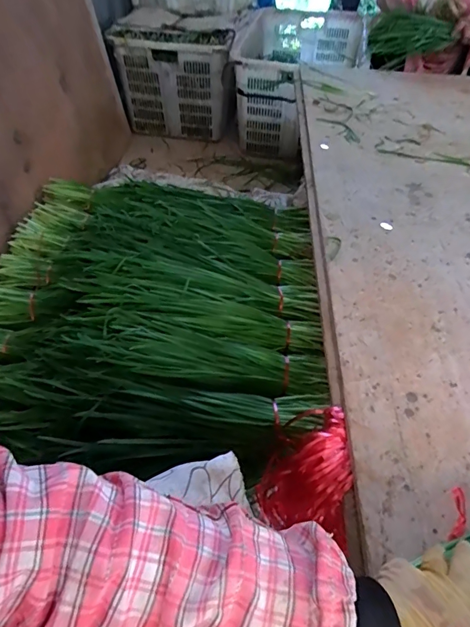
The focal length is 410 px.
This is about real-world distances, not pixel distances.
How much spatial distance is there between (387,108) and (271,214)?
0.407m

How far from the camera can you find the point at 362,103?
1.040m

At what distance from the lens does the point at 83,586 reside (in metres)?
0.211

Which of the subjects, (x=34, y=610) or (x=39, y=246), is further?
(x=39, y=246)

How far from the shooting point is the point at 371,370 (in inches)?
20.48

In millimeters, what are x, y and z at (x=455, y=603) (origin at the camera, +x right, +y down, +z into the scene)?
(152, 199, 281)

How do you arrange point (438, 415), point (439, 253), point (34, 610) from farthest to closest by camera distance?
1. point (439, 253)
2. point (438, 415)
3. point (34, 610)

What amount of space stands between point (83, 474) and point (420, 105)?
115.3 cm

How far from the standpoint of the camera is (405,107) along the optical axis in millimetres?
1025

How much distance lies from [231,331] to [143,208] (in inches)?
14.56

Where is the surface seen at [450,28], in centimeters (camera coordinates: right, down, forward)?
(64.2, -84.9, 120.3)

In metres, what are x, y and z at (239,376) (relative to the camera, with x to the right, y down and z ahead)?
(0.007, 0.103, 0.664)

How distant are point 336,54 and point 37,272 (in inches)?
61.94

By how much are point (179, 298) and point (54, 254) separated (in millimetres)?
344

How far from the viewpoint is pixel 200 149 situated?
5.327ft

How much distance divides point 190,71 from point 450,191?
41.38 inches

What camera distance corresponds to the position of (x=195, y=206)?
0.917 metres

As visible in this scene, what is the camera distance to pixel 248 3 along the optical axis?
65.00 inches

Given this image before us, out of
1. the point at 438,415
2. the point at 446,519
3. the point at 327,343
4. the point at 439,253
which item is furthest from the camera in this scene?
the point at 439,253

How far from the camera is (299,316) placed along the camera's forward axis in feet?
2.529

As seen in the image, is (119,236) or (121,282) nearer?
(121,282)

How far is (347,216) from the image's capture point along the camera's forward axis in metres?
0.730

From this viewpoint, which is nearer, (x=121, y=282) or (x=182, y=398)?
(x=182, y=398)
